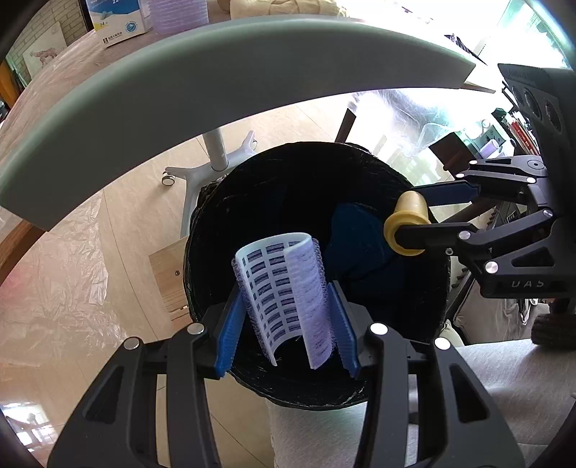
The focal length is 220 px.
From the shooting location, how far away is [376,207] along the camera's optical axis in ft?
0.681

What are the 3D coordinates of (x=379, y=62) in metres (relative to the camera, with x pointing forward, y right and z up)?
(0.069, 0.042, 0.077)

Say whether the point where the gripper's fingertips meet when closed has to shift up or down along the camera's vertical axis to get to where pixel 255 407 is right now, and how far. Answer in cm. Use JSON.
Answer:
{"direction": "down", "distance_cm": 64.6}

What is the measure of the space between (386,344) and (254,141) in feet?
3.122

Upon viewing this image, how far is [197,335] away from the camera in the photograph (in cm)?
6.9

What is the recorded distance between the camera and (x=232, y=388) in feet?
2.281

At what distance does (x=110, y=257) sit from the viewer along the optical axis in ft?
2.458

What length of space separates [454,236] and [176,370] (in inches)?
5.04

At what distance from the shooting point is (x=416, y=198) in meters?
0.127

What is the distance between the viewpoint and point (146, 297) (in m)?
0.731

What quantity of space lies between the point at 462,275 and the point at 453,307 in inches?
7.95

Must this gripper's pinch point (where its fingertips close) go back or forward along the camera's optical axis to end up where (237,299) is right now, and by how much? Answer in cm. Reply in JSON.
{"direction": "back", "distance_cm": 3.9}

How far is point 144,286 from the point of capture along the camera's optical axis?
29.16 inches

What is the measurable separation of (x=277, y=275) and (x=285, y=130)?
3.349ft

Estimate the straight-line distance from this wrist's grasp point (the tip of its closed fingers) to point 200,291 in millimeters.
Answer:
74

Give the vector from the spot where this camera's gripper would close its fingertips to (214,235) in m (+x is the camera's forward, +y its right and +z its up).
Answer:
(0.045, -0.058, 0.035)

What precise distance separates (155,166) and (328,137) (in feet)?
2.757

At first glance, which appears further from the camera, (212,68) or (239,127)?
(239,127)

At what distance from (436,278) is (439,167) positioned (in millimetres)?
1236

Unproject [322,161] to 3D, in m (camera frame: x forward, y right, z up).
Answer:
(0.187, 0.033, 0.066)

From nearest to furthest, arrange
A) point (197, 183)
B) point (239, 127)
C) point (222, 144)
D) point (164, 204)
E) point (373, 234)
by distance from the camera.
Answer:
point (373, 234) < point (222, 144) < point (197, 183) < point (164, 204) < point (239, 127)

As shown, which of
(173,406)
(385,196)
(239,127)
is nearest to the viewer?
(173,406)

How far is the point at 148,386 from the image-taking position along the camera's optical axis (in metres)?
0.053

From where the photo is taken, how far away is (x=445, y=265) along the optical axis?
14.5 cm

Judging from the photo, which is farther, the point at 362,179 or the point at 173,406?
the point at 362,179

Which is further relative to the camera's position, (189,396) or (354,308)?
(354,308)

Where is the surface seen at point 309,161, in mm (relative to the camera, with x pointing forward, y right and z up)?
(186, 21, 65)
